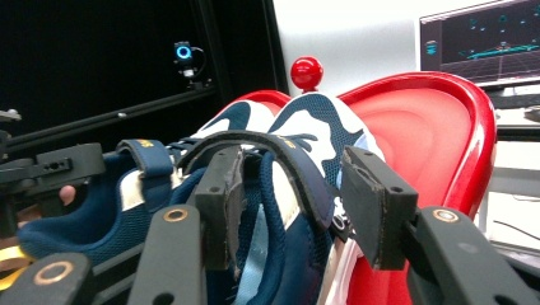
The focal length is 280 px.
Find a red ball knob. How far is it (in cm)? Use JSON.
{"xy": [307, 71], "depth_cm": 26.1}
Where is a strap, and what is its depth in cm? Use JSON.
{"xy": [287, 158], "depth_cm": 11.4}
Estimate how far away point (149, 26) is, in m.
1.165
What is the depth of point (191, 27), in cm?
132.0
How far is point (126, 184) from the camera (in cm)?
17.9
